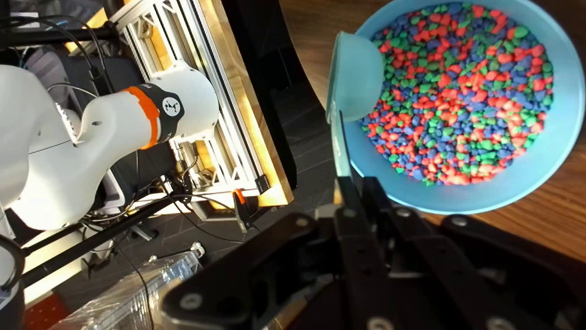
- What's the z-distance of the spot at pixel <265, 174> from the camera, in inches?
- It's 31.9 inches away.
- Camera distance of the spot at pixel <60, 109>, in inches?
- 27.2 inches, roughly.
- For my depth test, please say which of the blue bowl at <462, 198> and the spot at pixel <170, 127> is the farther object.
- I think the spot at pixel <170, 127>.
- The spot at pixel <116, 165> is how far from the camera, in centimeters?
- Looks like 76.7 centimeters.
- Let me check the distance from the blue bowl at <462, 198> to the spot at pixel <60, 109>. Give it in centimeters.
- 76.1 centimeters
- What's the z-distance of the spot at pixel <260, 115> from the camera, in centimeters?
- I'd say 77.8 centimeters.
